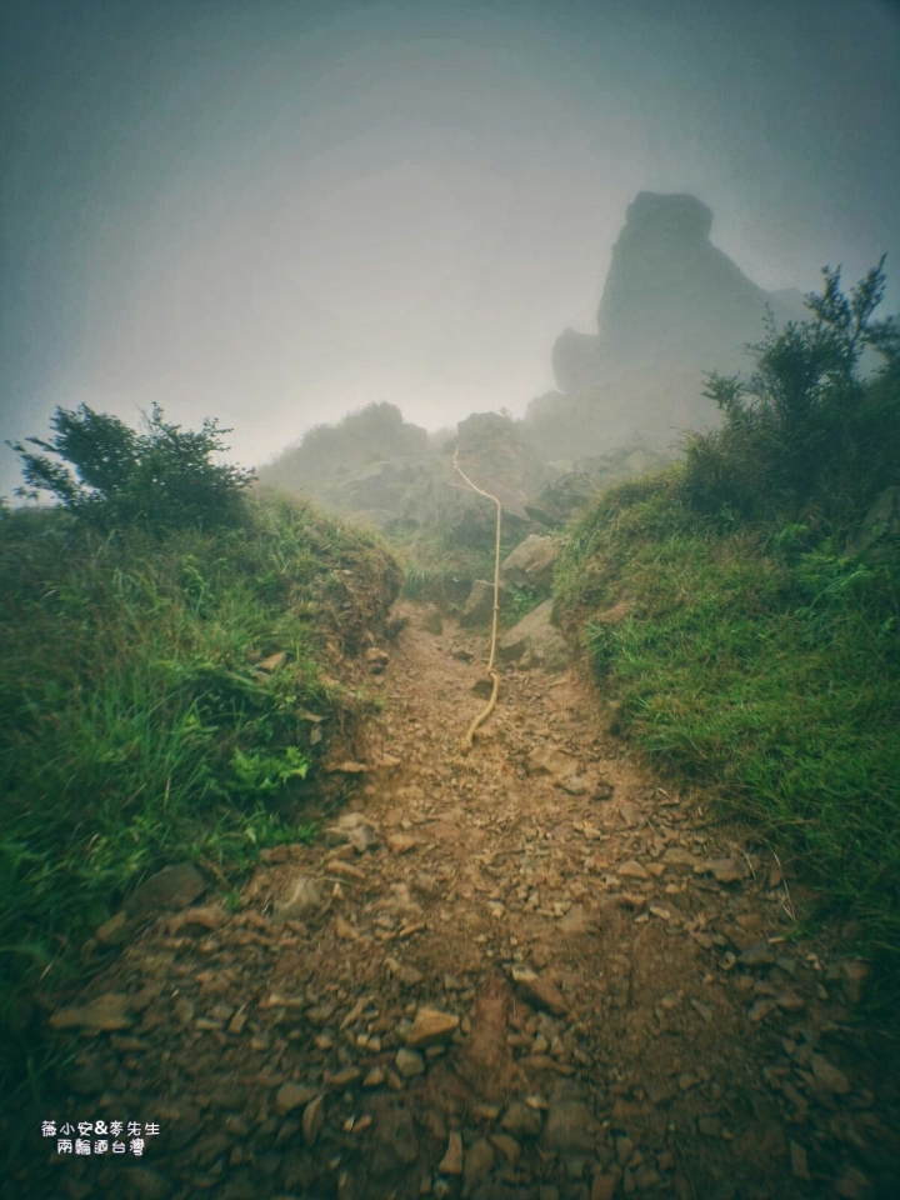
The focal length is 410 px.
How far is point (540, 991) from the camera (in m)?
2.371
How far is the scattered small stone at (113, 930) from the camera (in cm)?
242.4
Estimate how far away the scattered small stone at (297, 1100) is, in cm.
189.3
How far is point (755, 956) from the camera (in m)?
2.467
